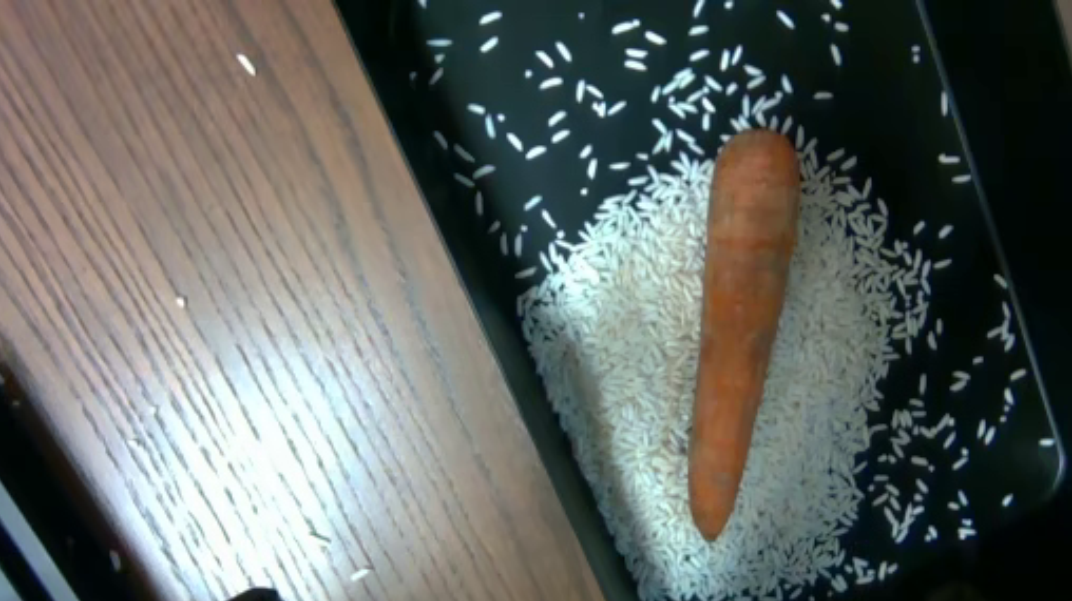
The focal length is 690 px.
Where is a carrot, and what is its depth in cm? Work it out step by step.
Position in the image: (756, 178)
Edge pixels: (715, 539), (763, 130)
Size in pixels = sqrt((763 - 715)^2 + (539 - 130)^2) = 412 px
Physical size: about 13.0 cm
Depth = focal length * physical size / size in pixels = 690 * 13.0 / 412 = 21.8 cm
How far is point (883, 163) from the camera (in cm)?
23.2
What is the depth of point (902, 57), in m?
0.23
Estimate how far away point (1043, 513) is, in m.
0.26
